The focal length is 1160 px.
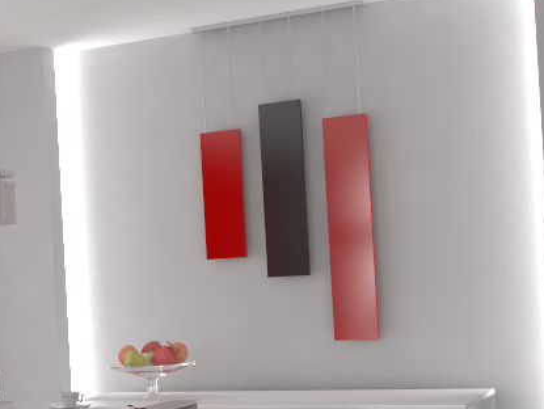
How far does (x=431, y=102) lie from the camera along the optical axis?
5234 mm

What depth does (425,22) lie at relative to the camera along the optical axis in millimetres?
5260

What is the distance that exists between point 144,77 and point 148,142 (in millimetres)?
317

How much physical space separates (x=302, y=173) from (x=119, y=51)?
3.81 feet

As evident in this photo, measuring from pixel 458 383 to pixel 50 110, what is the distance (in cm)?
234

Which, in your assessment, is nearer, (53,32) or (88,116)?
(53,32)

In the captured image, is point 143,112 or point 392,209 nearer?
point 392,209

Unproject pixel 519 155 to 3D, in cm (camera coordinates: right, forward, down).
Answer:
(103, 510, -20)

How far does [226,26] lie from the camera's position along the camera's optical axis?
217 inches

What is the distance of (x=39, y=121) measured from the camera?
18.6 feet

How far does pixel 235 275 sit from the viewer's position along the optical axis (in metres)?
5.51

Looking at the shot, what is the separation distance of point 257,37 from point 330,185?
0.80 m

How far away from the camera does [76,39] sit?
561 cm

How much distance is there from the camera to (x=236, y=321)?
5.50 meters

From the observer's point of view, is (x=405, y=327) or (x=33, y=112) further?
(x=33, y=112)

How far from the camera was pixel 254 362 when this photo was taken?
546 cm

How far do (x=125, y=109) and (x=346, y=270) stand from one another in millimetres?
1394

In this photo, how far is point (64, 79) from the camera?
19.3 ft

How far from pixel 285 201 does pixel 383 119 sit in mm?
565

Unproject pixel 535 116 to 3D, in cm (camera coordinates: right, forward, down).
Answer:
(109, 508, -36)

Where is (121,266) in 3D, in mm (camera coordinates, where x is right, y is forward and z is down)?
(-745, 5720, 307)
